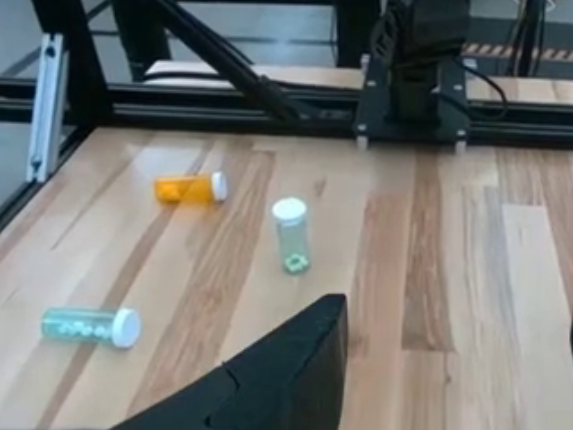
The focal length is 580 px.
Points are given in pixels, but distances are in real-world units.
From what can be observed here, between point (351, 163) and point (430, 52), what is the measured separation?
0.461 feet

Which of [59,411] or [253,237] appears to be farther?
[253,237]

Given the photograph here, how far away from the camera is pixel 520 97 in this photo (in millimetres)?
695

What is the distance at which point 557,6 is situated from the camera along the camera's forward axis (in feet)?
10.813

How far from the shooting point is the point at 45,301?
50.0 cm

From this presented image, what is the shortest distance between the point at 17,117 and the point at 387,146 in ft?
1.383

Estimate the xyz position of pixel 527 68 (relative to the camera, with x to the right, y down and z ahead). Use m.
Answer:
(0.574, -0.352, 1.304)

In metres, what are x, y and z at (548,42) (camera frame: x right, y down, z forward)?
(1.395, -0.931, 2.884)

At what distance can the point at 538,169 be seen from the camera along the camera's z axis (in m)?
0.578

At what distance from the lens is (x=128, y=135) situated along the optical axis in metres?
0.696

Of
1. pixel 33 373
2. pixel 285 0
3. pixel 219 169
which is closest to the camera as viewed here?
pixel 33 373

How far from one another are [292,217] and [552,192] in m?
0.275

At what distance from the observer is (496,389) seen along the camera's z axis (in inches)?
14.99

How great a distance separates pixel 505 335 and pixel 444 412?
8.4cm

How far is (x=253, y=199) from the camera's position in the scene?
0.581 m

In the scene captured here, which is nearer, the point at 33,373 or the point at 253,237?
the point at 33,373

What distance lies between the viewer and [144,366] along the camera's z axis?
1.436 feet

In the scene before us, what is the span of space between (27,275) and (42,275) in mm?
12

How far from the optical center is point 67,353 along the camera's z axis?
45.4cm

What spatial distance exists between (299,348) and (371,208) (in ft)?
1.564

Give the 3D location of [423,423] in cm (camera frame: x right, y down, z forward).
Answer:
(9.0, 13.7, 36.9)

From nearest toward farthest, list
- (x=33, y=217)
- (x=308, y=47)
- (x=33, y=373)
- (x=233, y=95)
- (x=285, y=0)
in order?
(x=33, y=373)
(x=33, y=217)
(x=233, y=95)
(x=285, y=0)
(x=308, y=47)

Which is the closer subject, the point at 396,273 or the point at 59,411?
the point at 59,411
